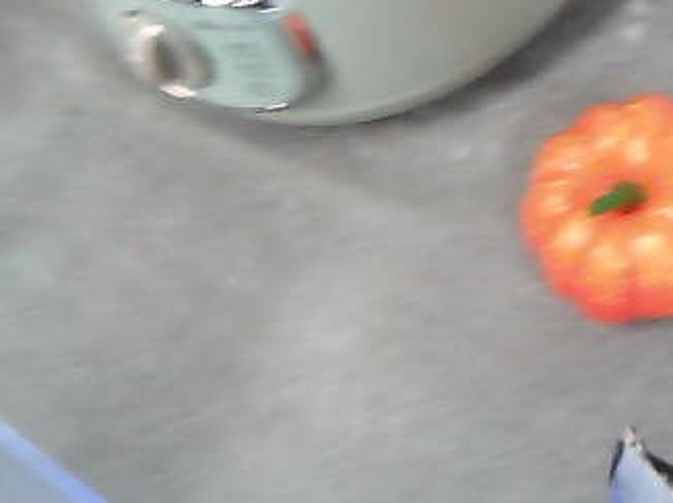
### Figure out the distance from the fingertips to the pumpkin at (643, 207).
~231 mm

